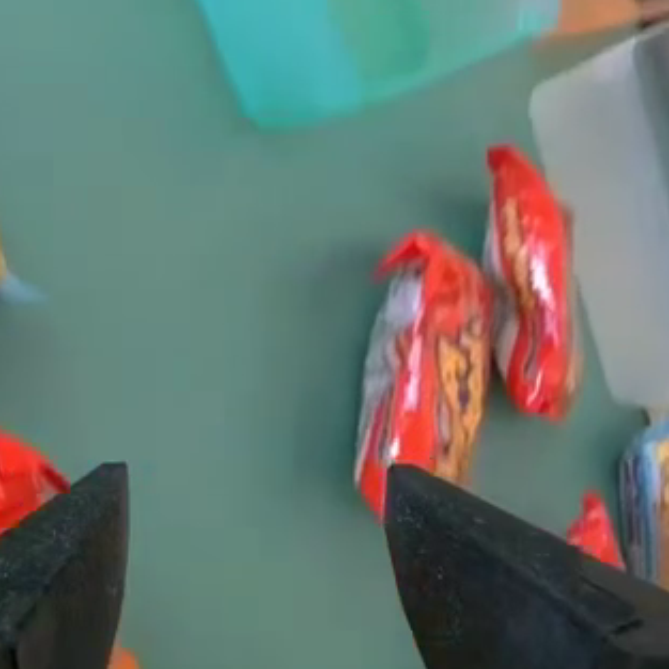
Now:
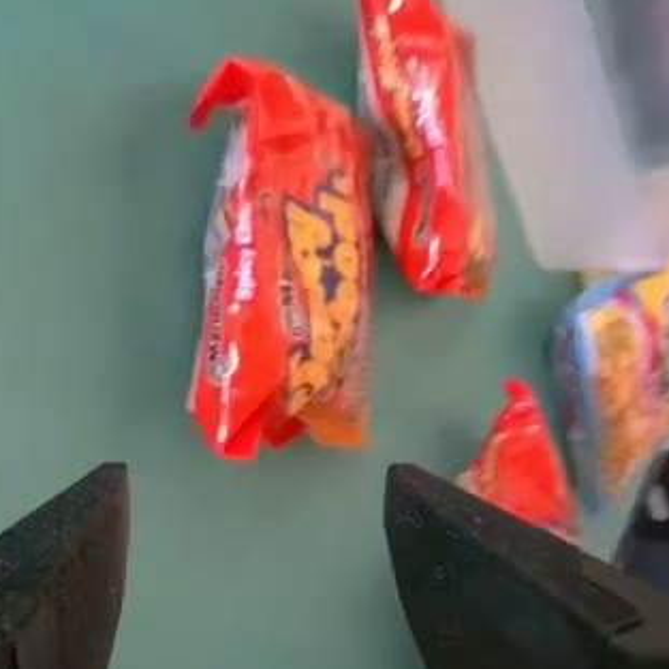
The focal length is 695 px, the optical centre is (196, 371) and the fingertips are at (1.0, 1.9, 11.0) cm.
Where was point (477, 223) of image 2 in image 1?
[571, 363]
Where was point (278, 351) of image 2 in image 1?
[429, 448]
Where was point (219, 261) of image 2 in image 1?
[387, 375]
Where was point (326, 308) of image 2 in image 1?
[460, 420]
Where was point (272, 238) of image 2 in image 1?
[431, 364]
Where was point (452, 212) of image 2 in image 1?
[554, 354]
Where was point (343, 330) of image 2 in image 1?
[469, 438]
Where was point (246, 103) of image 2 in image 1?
[417, 267]
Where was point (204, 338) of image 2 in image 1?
[371, 431]
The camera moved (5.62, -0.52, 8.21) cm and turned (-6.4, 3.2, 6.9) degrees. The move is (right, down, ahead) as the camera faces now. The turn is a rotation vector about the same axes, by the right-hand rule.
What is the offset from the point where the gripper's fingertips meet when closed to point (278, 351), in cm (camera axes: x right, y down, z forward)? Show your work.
Same point in image 1: (429, 448)
Lens distortion: small
Corrected for the turn = (429, 448) rotated by (6.4, -3.2, -6.9) degrees = (389, 344)
Parallax in x = 389 - 278 = 111 px
Pixels from centre = 389 - 196 = 193 px
Depth = (focal length * move right - pixels from centre * move ahead) / parallax = (695 * 5.62 - 193 * 8.21) / 111 = (3905.9 - 1584.53) / 111 = 2321.37 / 111 = 20.9 cm
Right of the camera = (x - centre x) * depth / focal length = (278 - 196) * 20.9 / 695 = 2.5 cm
Down from the camera = (y - centre y) * depth / focal length = (351 - 371) * 20.9 / 695 = -0.6 cm
From the fingertips = (right, down, depth) - fingertips = (2.5, -0.6, 20.9) - (1.0, 1.9, 11.0) = (1.5, -2.5, 9.9) cm
Between the fingers? no
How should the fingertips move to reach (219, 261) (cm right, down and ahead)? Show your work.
Same point in image 1: (387, 375)
Lens distortion: small
Corrected for the turn = (387, 375) rotated by (6.4, -3.2, -6.9) degrees = (342, 277)
Parallax in x = 342 - 219 = 123 px
Pixels from centre = 342 - 196 = 146 px
Depth = (focal length * move right - pixels from centre * move ahead) / parallax = (695 * 5.62 - 146 * 8.21) / 123 = (3905.9 - 1198.66) / 123 = 2707.24 / 123 = 22.0 cm
Right of the camera = (x - centre x) * depth / focal length = (219 - 196) * 22.0 / 695 = 0.7 cm
Down from the camera = (y - centre y) * depth / focal length = (261 - 371) * 22.0 / 695 = -3.5 cm
From the fingertips = (right, down, depth) - fingertips = (0.7, -3.5, 22.0) - (1.0, 1.9, 11.0) = (-0.3, -5.4, 11.0) cm
Between the fingers? no
